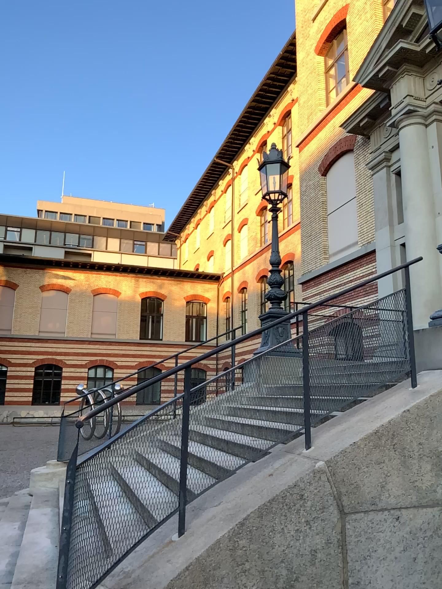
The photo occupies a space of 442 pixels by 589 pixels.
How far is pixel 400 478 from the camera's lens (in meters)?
3.32

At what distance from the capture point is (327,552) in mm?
3016

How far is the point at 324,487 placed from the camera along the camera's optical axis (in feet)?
10.2

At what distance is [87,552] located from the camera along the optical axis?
235cm

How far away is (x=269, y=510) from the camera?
2.91 meters

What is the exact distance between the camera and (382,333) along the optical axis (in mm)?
3932

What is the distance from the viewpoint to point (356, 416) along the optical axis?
3584 mm

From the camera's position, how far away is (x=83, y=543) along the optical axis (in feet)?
7.64

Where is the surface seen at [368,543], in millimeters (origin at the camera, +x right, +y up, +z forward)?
(953, -1638, 3143)

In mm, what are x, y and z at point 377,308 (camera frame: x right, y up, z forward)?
(1267, -162, 3936)

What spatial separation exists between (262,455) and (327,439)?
46cm

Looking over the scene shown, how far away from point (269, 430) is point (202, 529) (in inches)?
30.9

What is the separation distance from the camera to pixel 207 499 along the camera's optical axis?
3143 millimetres

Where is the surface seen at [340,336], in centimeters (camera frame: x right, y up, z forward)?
(92, -37, 374)
